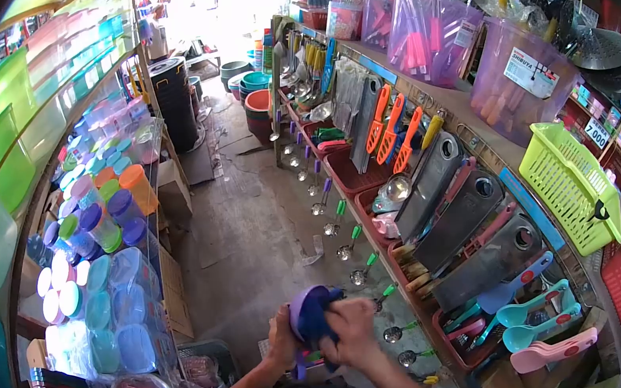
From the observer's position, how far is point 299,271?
1.439 meters

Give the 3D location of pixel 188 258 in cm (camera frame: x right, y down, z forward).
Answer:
(-81.1, 41.0, 142.7)

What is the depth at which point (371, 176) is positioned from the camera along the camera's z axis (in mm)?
1071

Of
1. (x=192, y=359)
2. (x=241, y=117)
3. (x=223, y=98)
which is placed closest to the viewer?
(x=192, y=359)

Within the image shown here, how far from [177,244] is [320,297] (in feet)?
4.805

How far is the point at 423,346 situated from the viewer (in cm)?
115.2

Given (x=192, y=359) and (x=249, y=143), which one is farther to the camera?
(x=249, y=143)

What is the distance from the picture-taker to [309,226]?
5.502 feet

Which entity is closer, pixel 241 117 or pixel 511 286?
pixel 511 286

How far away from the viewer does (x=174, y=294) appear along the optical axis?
1.117 m

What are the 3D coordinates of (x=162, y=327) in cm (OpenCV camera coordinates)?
(-44.8, 38.4, 54.1)

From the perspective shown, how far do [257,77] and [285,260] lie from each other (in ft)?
6.316

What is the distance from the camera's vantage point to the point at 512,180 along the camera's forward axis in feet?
1.009

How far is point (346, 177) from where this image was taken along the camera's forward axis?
3.409ft

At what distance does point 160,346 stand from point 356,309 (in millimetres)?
555

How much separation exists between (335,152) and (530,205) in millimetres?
829

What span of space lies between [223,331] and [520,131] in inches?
60.66

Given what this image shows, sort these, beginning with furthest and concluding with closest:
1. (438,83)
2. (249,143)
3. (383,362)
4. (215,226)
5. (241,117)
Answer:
(241,117), (249,143), (215,226), (438,83), (383,362)

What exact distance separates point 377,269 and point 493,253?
113.6 centimetres

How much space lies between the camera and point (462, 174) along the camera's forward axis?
1.323ft

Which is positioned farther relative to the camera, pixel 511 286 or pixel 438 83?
pixel 438 83

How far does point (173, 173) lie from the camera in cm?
147.0

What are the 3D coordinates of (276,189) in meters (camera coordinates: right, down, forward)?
(-0.266, -0.032, 1.891)
